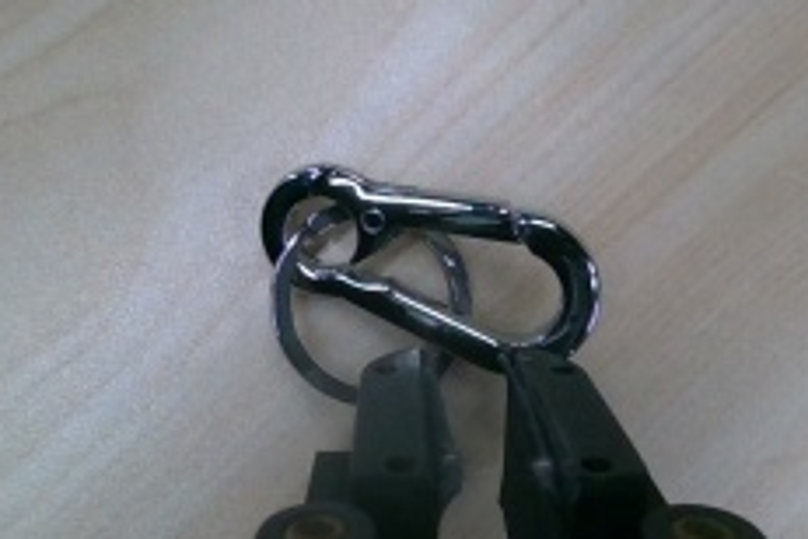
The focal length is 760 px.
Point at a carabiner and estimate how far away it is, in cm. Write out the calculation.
Location: (386, 208)
Edge pixels: (263, 209), (595, 320)
Apparent size = √((595 − 263)² + (320 − 209)²) = 350 px
Actual size ≈ 5.3 cm
Depth = focal length × actual size ÷ apparent size = 760 × 5.3 ÷ 350 = 11.5 cm
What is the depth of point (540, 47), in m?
0.117
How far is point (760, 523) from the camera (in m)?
0.123
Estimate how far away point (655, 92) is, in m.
0.118
